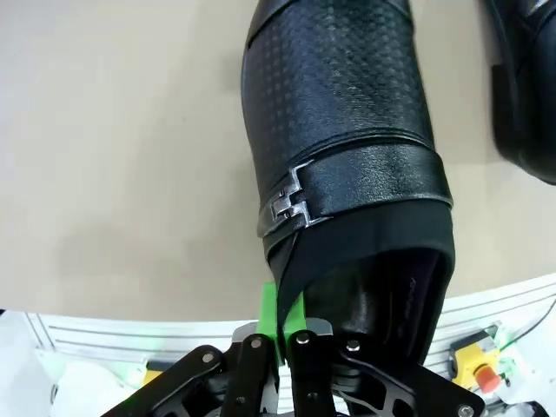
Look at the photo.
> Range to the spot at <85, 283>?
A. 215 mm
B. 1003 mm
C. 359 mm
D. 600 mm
A. 215 mm
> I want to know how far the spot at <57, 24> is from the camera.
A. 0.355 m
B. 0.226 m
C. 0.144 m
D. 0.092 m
C. 0.144 m
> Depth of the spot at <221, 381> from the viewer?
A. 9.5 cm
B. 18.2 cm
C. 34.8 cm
A. 9.5 cm
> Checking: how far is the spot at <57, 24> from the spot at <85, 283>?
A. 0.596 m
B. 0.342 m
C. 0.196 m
C. 0.196 m
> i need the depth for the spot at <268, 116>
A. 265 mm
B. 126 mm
B. 126 mm
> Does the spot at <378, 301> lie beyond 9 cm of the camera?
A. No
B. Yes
B. Yes
